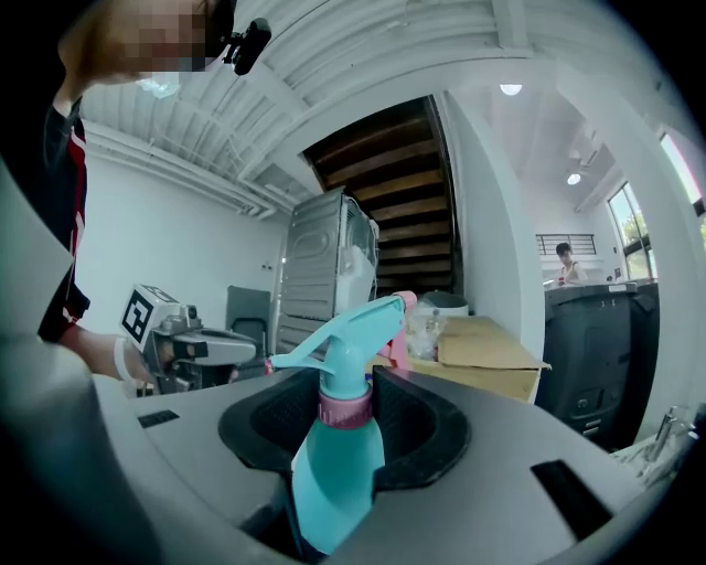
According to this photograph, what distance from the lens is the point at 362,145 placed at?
51.59 inches

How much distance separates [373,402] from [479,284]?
55.75 inches

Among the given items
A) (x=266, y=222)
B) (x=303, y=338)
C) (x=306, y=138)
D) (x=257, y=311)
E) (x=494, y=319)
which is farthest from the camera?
(x=266, y=222)

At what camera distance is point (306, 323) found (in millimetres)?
964

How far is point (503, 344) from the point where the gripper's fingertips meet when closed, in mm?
548

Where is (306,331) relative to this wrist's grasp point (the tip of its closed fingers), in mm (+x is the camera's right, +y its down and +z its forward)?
(-273, 249, 848)

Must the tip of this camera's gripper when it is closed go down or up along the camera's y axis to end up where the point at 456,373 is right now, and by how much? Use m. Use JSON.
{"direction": "down", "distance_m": 0.156}

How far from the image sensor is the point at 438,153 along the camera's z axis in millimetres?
1159

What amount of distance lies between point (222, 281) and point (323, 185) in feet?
5.876

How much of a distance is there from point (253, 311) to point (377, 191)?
219.4 centimetres

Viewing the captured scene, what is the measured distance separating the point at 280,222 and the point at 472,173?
2.866 m

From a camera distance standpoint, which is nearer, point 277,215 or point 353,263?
point 353,263

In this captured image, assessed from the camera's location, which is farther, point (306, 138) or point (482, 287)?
point (306, 138)

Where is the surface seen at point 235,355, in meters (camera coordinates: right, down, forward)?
(-0.138, 0.088, 0.162)

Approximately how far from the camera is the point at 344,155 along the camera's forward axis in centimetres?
143.3

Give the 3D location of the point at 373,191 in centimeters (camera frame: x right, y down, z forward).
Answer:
(22.1, -97.0, 166.3)

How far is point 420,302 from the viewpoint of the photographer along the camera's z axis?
1267mm

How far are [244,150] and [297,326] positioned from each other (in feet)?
6.824

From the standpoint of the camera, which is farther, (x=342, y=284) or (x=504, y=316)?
(x=342, y=284)

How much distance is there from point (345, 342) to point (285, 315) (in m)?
1.104

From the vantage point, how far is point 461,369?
310 millimetres

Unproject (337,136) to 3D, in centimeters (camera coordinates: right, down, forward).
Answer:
(-15.9, -145.2, 135.3)

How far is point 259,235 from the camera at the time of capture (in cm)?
243.4

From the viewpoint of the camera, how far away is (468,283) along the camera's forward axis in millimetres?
1687

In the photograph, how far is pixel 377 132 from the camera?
117.9 cm

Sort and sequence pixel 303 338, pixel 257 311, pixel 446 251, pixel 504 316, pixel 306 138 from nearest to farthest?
1. pixel 504 316
2. pixel 303 338
3. pixel 306 138
4. pixel 446 251
5. pixel 257 311

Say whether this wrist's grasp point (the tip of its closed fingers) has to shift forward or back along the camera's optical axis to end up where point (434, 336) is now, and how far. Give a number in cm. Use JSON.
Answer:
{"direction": "forward", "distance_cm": 37.8}
